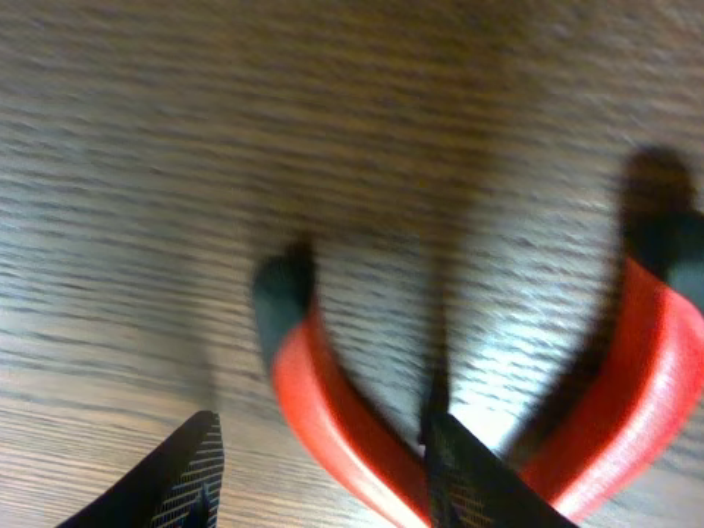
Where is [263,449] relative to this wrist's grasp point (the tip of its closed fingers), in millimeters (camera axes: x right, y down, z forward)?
(-14, 7, 12)

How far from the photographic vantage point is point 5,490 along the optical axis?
11.9 centimetres

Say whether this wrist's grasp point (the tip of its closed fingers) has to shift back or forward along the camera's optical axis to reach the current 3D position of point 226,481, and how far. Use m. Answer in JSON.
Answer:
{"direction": "forward", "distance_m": 0.017}

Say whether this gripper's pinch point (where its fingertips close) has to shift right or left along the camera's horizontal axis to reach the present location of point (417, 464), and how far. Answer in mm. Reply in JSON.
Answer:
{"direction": "right", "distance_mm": 20}

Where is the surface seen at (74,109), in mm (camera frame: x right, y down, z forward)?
(-45, -25, 74)

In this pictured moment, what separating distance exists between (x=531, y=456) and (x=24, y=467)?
0.399ft

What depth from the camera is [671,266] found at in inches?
2.88

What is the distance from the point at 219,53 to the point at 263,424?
0.074 metres

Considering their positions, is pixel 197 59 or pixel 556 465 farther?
pixel 556 465

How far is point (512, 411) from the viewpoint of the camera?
0.097 m

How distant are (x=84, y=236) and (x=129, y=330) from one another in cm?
2.1

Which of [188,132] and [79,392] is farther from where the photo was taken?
[79,392]

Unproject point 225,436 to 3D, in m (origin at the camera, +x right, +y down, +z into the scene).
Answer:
(-0.029, 0.039, 0.105)

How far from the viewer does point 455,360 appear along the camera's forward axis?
0.302 ft

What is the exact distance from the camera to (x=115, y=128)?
7.5 centimetres

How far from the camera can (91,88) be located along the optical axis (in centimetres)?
7.2

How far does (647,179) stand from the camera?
0.245 feet

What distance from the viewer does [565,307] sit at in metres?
0.086

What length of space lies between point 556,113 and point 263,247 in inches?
1.99

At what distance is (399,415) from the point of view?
9.9 cm

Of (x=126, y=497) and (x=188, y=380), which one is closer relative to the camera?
(x=126, y=497)

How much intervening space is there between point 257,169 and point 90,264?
1.52 inches

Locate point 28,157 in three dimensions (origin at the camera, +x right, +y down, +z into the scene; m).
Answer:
(-0.055, -0.018, 0.077)

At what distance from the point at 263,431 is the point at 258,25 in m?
0.080

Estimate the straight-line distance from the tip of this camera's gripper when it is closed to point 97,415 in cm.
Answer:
5.3
